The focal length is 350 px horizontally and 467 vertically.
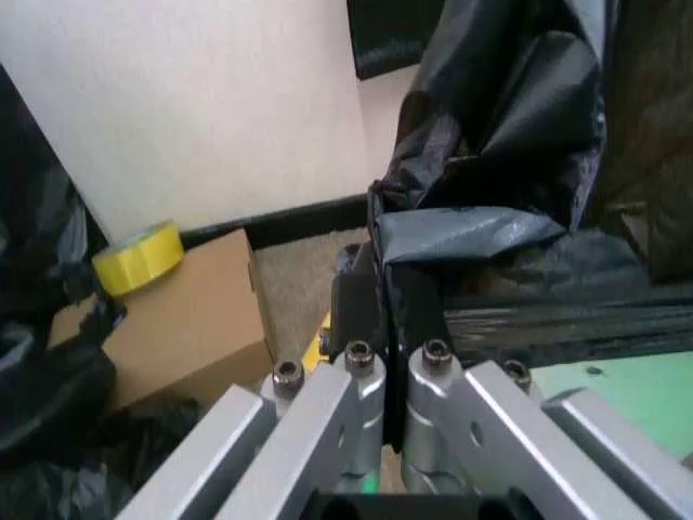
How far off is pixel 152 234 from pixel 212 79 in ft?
0.653

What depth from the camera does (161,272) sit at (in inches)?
20.65

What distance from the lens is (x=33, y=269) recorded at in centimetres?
48.4

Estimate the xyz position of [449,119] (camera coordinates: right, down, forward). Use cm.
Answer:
(4.3, -4.3, 14.2)

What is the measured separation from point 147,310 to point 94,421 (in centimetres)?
13.7

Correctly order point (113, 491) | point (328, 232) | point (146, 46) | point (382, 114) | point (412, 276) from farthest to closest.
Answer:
point (328, 232) → point (382, 114) → point (146, 46) → point (113, 491) → point (412, 276)

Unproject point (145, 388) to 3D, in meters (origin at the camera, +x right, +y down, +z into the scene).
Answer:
(-0.248, 0.118, 0.434)

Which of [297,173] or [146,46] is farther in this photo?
[297,173]

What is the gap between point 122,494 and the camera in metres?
0.336

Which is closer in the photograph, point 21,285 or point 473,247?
point 473,247

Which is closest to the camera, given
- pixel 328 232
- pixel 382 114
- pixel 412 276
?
pixel 412 276

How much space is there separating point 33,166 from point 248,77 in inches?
12.87

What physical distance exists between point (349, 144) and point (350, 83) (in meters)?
0.071

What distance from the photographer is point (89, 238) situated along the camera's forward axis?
0.567 meters

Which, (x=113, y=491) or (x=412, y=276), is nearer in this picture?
(x=412, y=276)

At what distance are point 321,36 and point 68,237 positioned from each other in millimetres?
446

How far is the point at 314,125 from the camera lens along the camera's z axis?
0.520 meters

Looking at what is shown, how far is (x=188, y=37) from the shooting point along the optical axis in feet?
1.445

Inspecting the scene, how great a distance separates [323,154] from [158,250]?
0.271 metres

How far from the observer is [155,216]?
57.1cm

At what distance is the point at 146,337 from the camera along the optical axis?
47.7cm

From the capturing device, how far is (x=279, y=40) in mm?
454

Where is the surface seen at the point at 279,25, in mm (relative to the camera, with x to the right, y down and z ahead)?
(-83, -226, 445)
